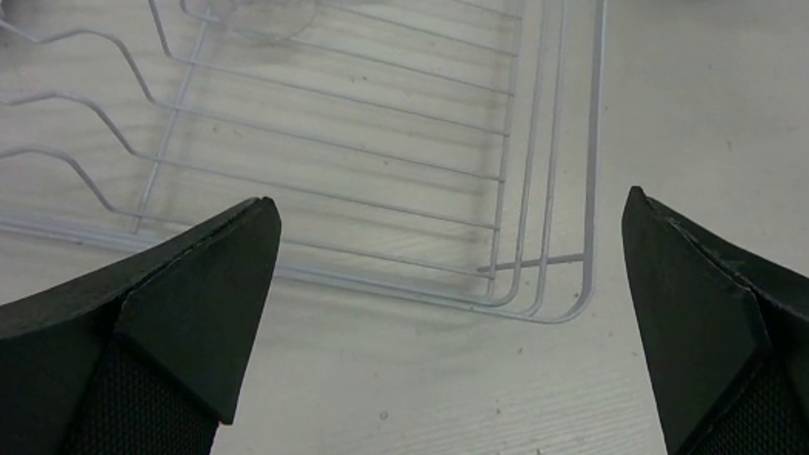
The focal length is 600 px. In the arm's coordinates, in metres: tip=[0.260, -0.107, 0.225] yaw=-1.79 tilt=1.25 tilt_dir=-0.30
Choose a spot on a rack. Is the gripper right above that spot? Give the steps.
Rack: pixel (417, 134)
Going straight down, the gripper lands at: (366, 328)
Offset right in the image ≈ 0.024 m
Offset up in the image ≈ 0.118 m
Image right, in the arm's axes = (cos(yaw), sin(yaw)) = (cos(-1.79), sin(-1.79)) = (-0.217, -0.976)
Image up, in the arm's axes = (-sin(yaw), cos(yaw)) = (0.976, -0.217)
Move = offset right × image right + offset up × image up = 0.024 × (-0.217, -0.976) + 0.118 × (0.976, -0.217) = (0.110, -0.049) m
New position = tip + move = (0.260, -0.107) + (0.110, -0.049) = (0.370, -0.156) m
Distance to move = √(0.110² + (-0.049)²) = 0.120 m
Lined up (within 0.02 m)? 0.120 ≥ 0.02, so no
